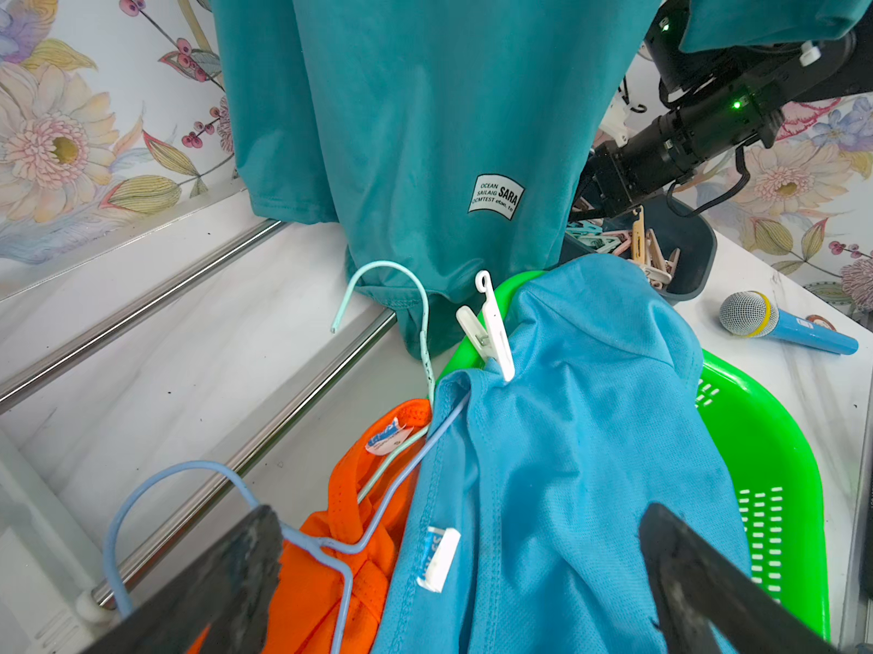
Hit the orange garment @ <304, 605> from its left side, as seen in the image: would it move toward the picture's middle? yes
Dragging the orange garment @ <304, 605> to the right in the image: away from the centre or toward the centre? toward the centre
